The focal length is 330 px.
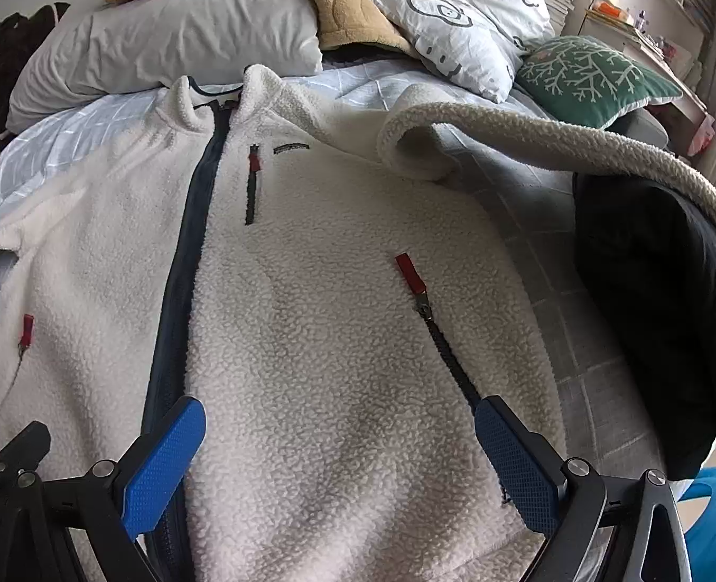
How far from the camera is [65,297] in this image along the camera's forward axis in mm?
209

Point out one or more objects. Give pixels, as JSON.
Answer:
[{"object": "printed pillow", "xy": [461, 19]}, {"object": "black garment", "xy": [666, 315]}, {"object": "grey pillow", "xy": [170, 44]}, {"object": "green cushion", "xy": [592, 76]}]

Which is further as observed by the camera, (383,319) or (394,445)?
(383,319)

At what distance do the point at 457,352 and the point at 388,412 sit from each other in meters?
0.066

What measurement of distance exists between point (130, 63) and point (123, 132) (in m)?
0.189

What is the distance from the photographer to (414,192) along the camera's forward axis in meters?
0.313

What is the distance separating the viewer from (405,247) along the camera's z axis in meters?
0.278

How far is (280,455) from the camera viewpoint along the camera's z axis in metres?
0.166

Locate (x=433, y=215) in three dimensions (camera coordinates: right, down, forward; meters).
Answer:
(0.071, -0.071, 0.296)

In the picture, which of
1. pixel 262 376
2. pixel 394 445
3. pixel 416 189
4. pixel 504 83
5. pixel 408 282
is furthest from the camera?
pixel 504 83

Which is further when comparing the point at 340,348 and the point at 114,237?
the point at 114,237

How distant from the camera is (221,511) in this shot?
0.456ft

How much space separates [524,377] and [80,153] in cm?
66.9

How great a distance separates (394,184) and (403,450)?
24.8 cm

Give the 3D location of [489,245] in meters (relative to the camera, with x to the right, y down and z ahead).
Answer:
(0.115, -0.040, 0.267)

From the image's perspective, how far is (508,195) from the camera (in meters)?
0.311

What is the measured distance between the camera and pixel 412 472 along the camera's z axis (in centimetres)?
16.5

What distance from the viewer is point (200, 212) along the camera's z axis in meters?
0.297
